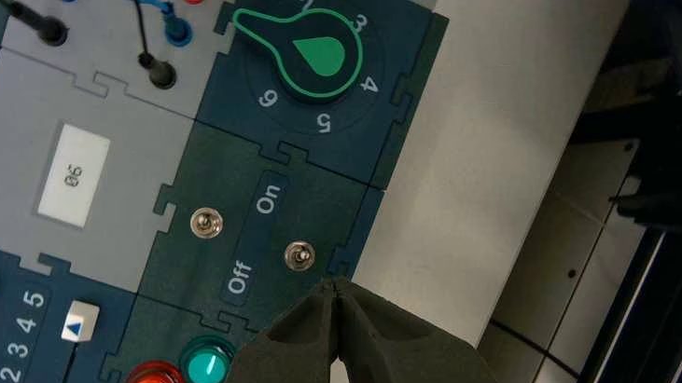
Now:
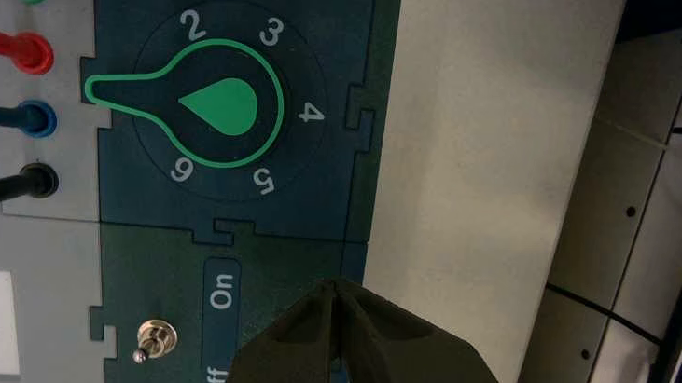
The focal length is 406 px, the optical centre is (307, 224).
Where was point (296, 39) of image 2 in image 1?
[373, 34]
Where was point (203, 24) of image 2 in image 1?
[315, 5]
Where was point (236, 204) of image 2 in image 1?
[299, 135]
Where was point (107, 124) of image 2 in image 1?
[226, 51]
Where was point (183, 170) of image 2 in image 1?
[269, 98]
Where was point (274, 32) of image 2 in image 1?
[360, 24]
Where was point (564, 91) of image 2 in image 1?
[537, 147]
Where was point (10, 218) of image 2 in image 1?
[129, 98]
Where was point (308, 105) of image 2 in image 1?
[369, 79]
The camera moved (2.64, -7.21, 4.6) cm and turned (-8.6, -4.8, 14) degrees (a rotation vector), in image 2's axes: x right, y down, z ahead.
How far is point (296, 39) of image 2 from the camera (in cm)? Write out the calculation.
In image 1: (373, 34)
Lens distortion: small
Corrected for the turn = (373, 34) rotated by (8.6, 4.8, -14) degrees = (355, -66)
Parallax in y = -66 − 39 = -105 px
Pixels from centre = -66 − 224 = -290 px
Depth = (focal length × move down − pixels from centre × move ahead) ÷ parallax = (406 × (-7.21) − (-290) × 4.6) ÷ (-105) = (-2927.26 − (-1334)) ÷ (-105) = -1593.26 ÷ (-105) = 15.2 cm
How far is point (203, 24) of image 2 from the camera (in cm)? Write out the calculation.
In image 1: (315, 5)
Lens distortion: small
Corrected for the turn = (315, 5) rotated by (8.6, 4.8, -14) degrees = (285, -80)
Parallax in y = -80 − 24 = -104 px
Pixels from centre = -80 − 224 = -304 px
Depth = (focal length × move down − pixels from centre × move ahead) ÷ parallax = (406 × (-7.21) − (-304) × 4.6) ÷ (-104) = (-2927.26 − (-1398.4)) ÷ (-104) = -1528.86 ÷ (-104) = 14.7 cm
